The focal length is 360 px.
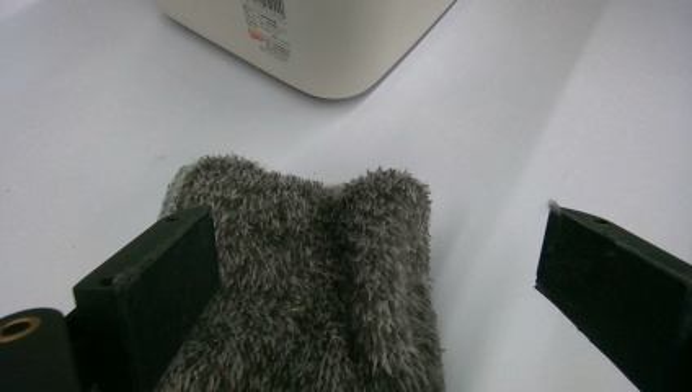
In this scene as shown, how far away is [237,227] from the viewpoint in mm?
142

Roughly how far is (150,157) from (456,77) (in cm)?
18.6

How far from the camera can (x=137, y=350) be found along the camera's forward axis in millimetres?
63

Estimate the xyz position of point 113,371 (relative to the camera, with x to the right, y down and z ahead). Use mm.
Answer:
(-41, 31, 62)

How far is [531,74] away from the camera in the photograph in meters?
0.23

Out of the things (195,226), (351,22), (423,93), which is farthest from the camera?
(423,93)

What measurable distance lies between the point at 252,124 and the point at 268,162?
28 millimetres

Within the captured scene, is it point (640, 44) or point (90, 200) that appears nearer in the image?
point (90, 200)

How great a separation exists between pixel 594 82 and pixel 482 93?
79 millimetres

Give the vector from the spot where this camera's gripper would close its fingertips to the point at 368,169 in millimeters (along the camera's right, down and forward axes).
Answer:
(2, -22, 76)

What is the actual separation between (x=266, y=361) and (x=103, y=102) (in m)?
0.18

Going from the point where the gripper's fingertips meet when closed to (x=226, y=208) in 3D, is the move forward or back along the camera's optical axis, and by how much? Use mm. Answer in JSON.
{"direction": "forward", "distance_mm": 28}

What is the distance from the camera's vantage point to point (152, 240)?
0.07 m

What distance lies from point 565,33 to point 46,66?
13.54 inches

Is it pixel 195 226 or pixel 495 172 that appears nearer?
pixel 195 226

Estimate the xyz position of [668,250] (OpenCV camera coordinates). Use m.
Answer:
(0.161, 0.027, 0.175)

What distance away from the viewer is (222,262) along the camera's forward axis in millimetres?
135

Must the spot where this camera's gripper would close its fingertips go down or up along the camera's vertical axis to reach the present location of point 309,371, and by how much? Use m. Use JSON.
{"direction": "down", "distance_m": 0.051}

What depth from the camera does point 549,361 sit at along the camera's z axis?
0.15m

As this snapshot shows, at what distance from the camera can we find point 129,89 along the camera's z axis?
21.0cm

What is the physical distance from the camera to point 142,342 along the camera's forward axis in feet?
0.21

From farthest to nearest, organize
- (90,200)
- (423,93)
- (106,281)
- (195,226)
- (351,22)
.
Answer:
1. (423,93)
2. (90,200)
3. (351,22)
4. (195,226)
5. (106,281)

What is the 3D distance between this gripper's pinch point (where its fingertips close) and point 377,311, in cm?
3.1

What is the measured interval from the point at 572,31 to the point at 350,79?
0.592 feet

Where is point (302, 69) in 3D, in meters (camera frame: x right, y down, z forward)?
(-0.023, -0.067, 0.187)

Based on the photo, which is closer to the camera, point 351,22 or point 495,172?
point 351,22

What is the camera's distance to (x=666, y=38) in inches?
9.88
